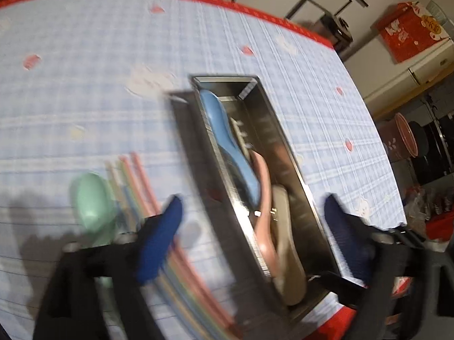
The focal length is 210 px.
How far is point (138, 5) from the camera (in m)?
0.257
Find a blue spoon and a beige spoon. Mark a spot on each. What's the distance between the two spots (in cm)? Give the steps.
Blue spoon: pixel (217, 116), depth: about 23.4 cm
Beige spoon: pixel (290, 283), depth: about 18.9 cm
Difference in the image plane: about 20.3 cm
Depth difference = 23.4 - 18.9 = 4.5 cm
Total distance = sqrt(difference in the image plane^2 + depth difference^2) = sqrt(20.3^2 + 4.5^2) = 20.8 cm
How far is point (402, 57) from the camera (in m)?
1.270
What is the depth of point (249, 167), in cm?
22.6
